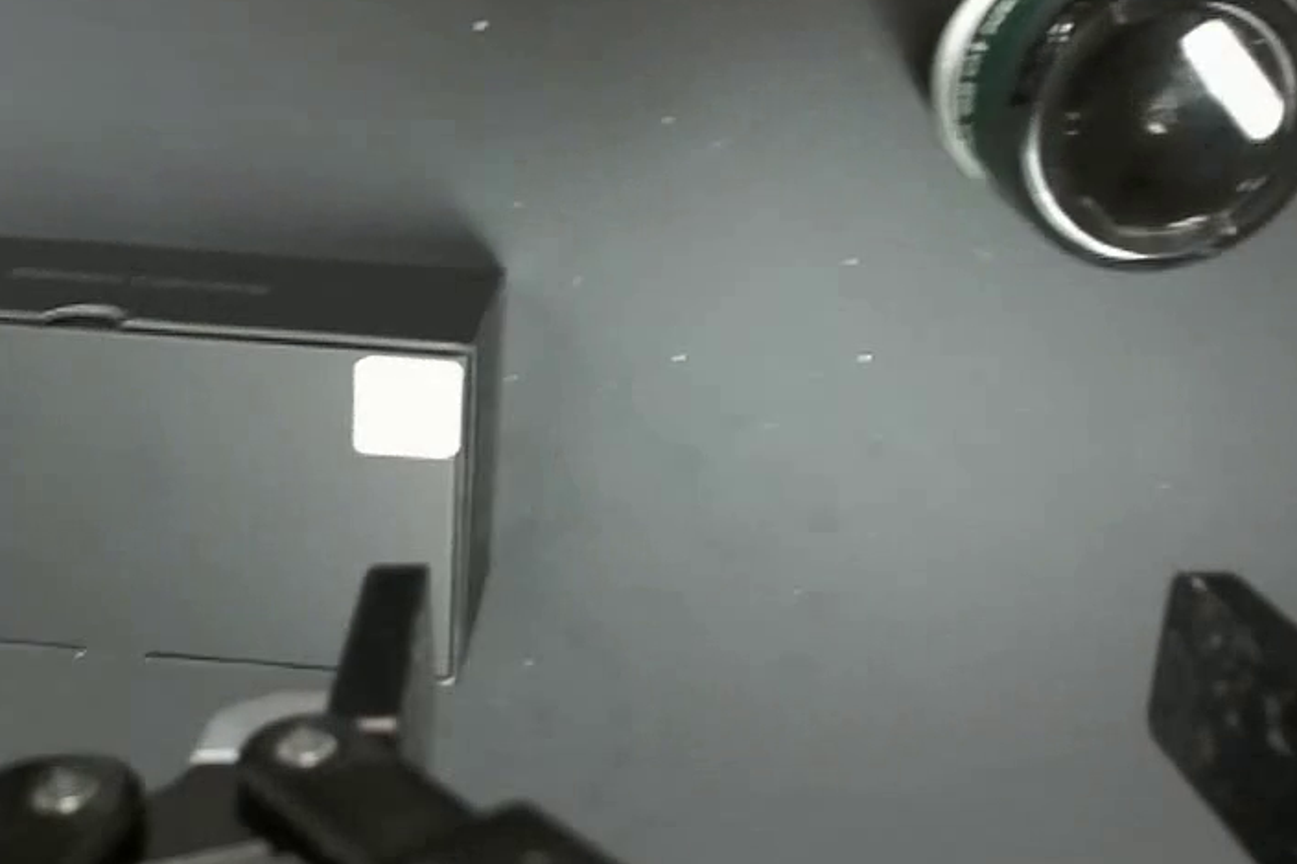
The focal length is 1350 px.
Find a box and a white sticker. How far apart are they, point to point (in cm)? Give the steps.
Box: at (94, 479), depth: about 36.6 cm
White sticker: at (409, 406), depth: about 35.0 cm
Offset across the image: about 8.9 cm
Depth offset = 36.6 - 35.0 = 1.6 cm
Straight-line distance = sqrt(offset across the image^2 + depth offset^2) = sqrt(8.9^2 + 1.6^2) = 9.0 cm
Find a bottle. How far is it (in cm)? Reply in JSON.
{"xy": [1180, 107], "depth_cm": 25.4}
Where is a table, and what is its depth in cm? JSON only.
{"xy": [804, 533], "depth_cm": 44.0}
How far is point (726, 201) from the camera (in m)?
0.399
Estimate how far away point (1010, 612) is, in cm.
44.5
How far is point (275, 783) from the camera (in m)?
0.109
